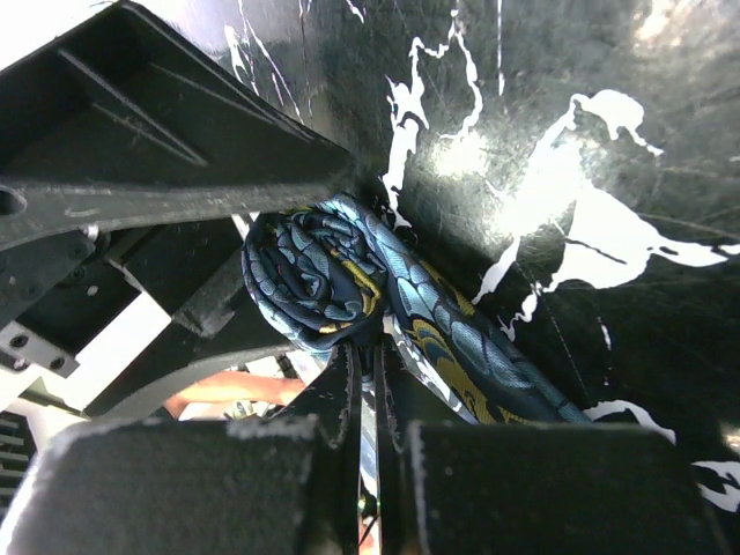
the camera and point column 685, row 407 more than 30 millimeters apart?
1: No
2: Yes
2
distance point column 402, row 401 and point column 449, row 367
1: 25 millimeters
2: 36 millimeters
1
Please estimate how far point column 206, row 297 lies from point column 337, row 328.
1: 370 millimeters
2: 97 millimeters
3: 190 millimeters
2
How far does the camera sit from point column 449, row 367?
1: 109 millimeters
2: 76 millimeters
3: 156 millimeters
1
